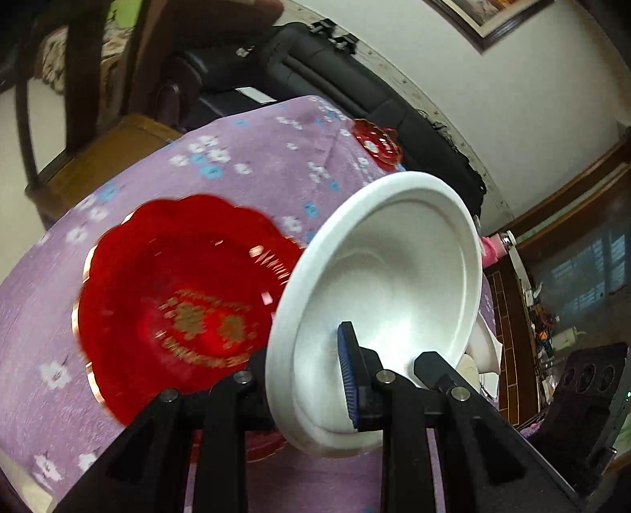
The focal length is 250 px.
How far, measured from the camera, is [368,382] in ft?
0.248

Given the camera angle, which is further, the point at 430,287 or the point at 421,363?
the point at 430,287

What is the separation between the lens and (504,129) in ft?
3.870

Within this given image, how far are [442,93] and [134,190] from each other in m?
1.753

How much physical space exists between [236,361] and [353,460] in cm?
16.8

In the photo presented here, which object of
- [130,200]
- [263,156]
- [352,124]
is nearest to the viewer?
[130,200]

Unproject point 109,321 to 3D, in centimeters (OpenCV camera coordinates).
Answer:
(-14.1, 4.3, 12.2)

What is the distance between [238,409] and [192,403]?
2.0cm

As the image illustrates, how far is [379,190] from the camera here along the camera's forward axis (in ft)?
0.255

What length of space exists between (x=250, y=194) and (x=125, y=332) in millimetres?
200

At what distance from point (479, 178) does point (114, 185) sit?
1.898 meters

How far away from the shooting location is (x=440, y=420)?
0.205ft

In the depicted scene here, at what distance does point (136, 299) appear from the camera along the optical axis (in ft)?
0.493

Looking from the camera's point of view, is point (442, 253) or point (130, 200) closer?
point (442, 253)

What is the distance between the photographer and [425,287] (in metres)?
0.136

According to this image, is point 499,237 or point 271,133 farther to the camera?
point 499,237

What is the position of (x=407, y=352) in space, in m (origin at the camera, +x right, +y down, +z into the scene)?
(0.056, 0.058, 0.135)

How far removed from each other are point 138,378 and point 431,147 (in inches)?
64.46

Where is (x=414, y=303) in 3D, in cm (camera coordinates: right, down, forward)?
(5.9, 2.8, 13.9)

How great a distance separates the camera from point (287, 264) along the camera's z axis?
221mm

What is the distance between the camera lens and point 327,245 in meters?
0.068

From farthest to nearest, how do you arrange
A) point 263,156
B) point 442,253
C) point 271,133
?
point 271,133 > point 263,156 > point 442,253

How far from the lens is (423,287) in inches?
5.38
